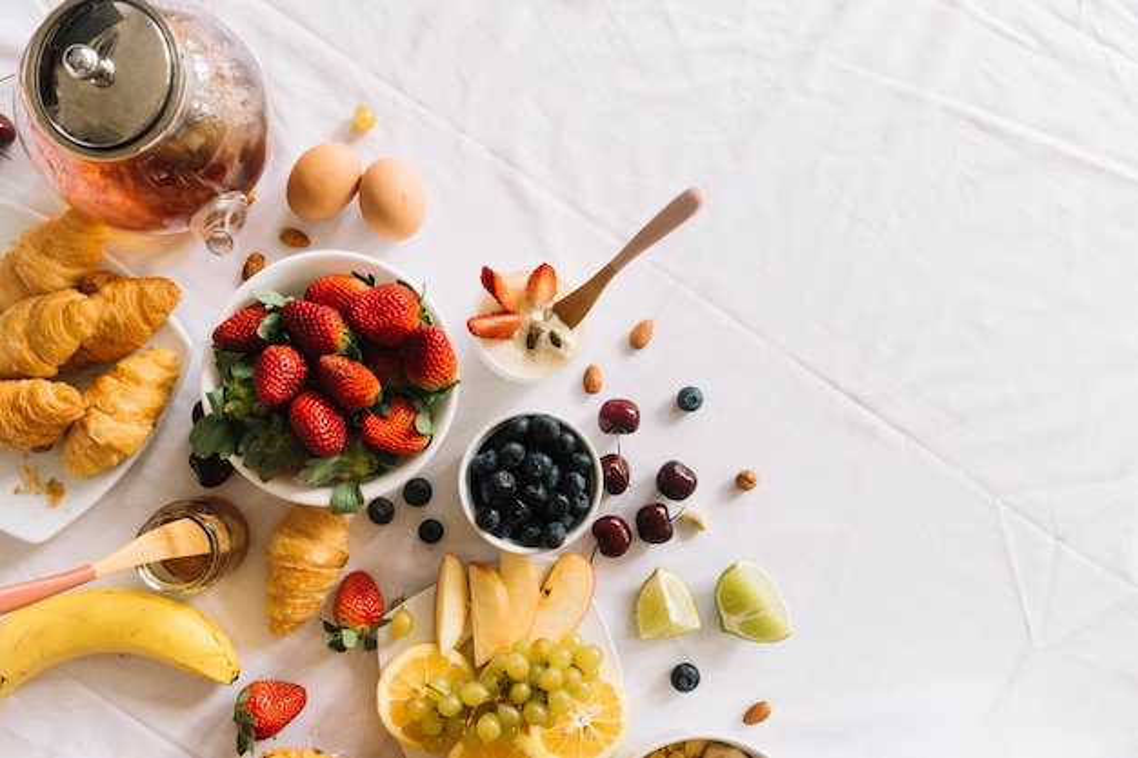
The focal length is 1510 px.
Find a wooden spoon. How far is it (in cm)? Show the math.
Position in the image: (628, 253)
Opposite edges: (560, 319), (702, 189)
Size in the image = √((702 - 560)² + (319 - 189)²) = 193 px
True size ≈ 11.7 cm
Depth = focal length · true size / size in the image = 1510 · 11.7 / 193 = 91.5 cm
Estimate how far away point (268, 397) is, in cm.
86.5
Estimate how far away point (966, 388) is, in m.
1.034
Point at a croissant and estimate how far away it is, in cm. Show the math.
Position in the image: (302, 566)
Opposite edges: (279, 633), (322, 508)
Size in the image = √((322 - 279)² + (633 - 508)²) = 132 px
True size ≈ 8.5 cm
Depth = focal length · true size / size in the image = 1510 · 8.5 / 132 = 97.2 cm
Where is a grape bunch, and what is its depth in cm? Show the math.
Position in the image: (506, 695)
Opposite edges: (409, 733), (602, 657)
Size in the image = √((602 - 409)² + (733 - 657)²) = 207 px
True size ≈ 13.0 cm
Depth = focal length · true size / size in the image = 1510 · 13.0 / 207 = 94.8 cm
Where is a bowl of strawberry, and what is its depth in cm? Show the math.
Position in the image: (328, 380)
Opposite edges: (195, 455), (439, 315)
Size in the image = √((439 - 195)² + (455 - 315)²) = 281 px
True size ≈ 16.6 cm
Depth = focal length · true size / size in the image = 1510 · 16.6 / 281 = 89.2 cm
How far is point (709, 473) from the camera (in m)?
1.020
